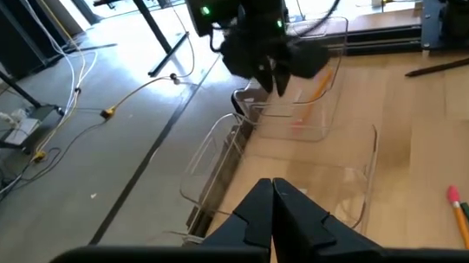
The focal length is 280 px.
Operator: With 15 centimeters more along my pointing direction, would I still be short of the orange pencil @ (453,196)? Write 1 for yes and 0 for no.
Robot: 1
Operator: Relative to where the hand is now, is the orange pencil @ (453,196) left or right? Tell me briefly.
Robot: For the orange pencil @ (453,196), it's right.
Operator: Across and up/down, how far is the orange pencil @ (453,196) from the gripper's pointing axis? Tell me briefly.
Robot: Shift 26.6 centimeters to the right and 13.7 centimeters down.
